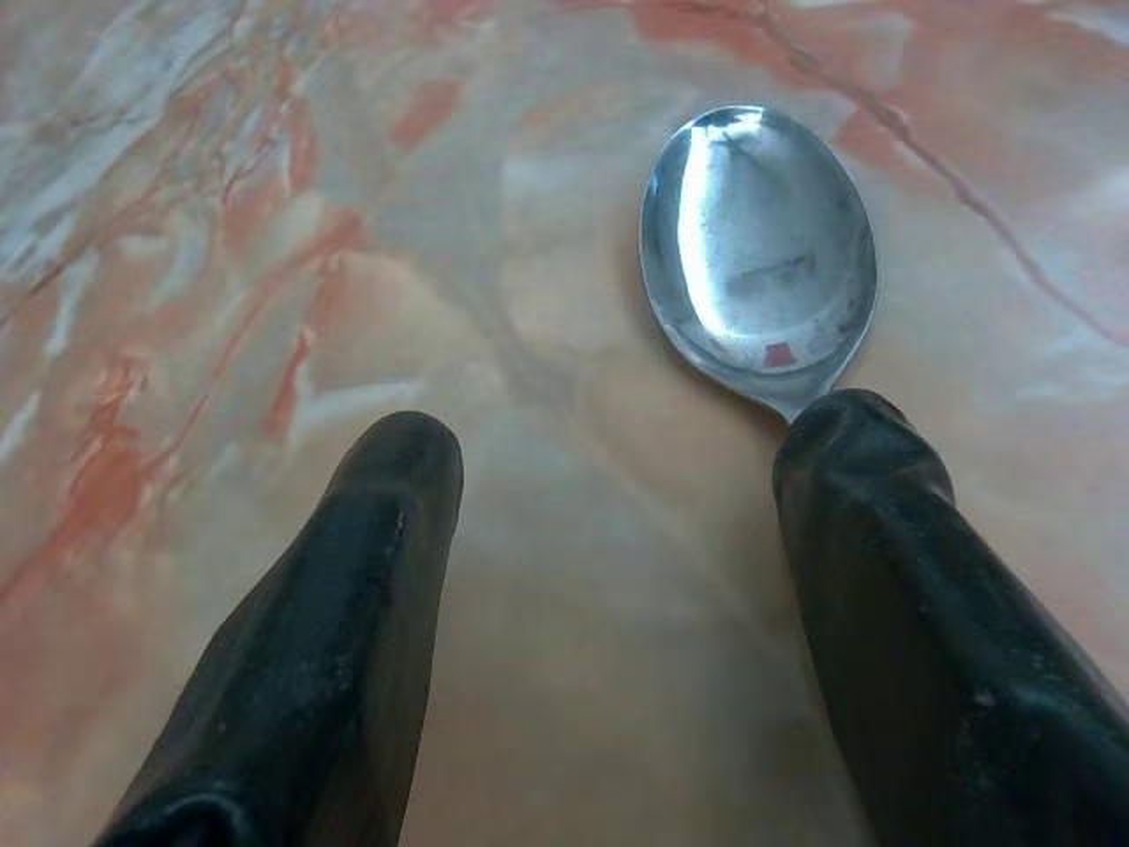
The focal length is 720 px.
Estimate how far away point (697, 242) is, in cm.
14.1
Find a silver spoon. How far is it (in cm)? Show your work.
Pixel: (754, 228)
Endpoints: (647, 185), (870, 319)
Size in pixels = √((870 - 647)² + (319 - 185)²) = 260 px
Actual size ≈ 5.4 cm
Depth = focal length × actual size / size in pixels = 720 × 5.4 / 260 = 15.0 cm
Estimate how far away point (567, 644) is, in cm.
12.0
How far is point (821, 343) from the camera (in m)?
0.132
